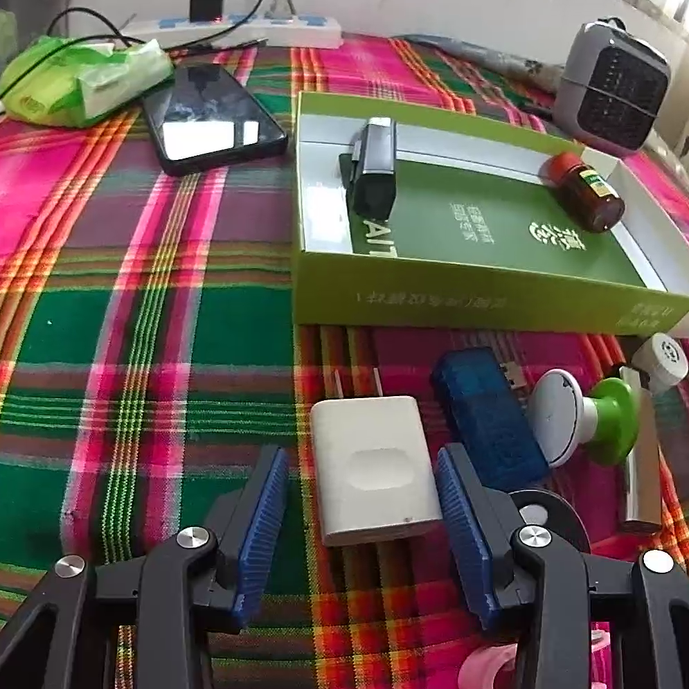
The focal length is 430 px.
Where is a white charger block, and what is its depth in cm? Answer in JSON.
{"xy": [374, 470], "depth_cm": 10.9}
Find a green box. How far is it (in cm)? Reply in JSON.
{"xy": [499, 297], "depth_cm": 15.2}
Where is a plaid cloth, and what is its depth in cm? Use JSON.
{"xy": [84, 359], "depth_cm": 13.1}
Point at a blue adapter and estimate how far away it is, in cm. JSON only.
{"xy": [489, 422], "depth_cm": 13.0}
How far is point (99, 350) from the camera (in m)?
0.135
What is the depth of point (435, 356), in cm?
15.9
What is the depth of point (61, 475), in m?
0.106
